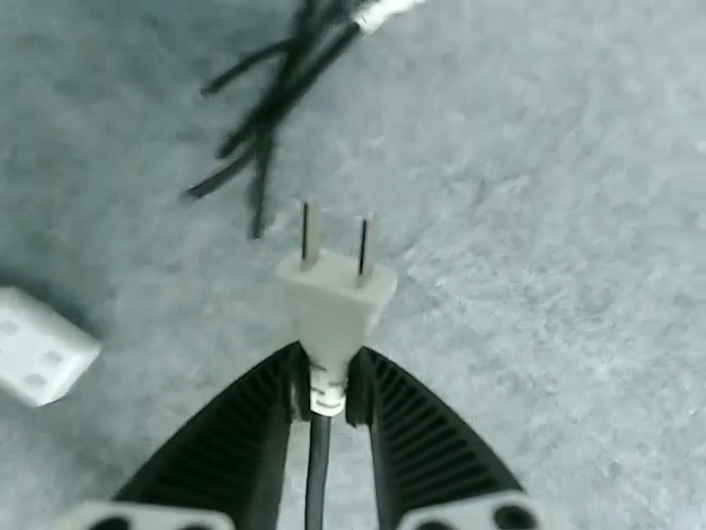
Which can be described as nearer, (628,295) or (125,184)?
(125,184)

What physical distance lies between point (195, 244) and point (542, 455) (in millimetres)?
214

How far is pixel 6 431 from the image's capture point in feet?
0.724

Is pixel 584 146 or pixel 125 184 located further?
pixel 584 146

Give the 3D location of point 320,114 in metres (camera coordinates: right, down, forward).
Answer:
(-0.022, -0.074, 0.243)

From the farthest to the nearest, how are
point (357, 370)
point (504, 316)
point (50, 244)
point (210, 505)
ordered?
point (504, 316), point (50, 244), point (357, 370), point (210, 505)

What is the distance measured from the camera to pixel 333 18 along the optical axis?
0.242 meters

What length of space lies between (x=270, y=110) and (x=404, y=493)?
0.195m

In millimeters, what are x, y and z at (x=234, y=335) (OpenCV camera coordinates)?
(-63, 33, 239)

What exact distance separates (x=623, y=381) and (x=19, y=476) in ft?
1.015

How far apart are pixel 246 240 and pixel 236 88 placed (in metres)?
0.071

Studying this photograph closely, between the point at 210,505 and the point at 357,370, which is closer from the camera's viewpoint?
the point at 210,505

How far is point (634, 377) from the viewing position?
28.4cm

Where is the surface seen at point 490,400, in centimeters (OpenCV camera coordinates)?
(6.7, 7.2, 26.6)

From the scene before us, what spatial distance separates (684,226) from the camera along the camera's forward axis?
0.288 m

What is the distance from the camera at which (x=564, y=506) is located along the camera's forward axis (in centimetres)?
27.7

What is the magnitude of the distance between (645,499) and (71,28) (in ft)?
1.258

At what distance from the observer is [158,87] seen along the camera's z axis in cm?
22.7

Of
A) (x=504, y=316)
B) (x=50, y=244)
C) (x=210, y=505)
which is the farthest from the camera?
(x=504, y=316)

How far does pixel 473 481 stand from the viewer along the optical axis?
84mm

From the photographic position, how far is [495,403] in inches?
10.52

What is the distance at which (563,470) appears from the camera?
0.277 metres

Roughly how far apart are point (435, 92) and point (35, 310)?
212mm
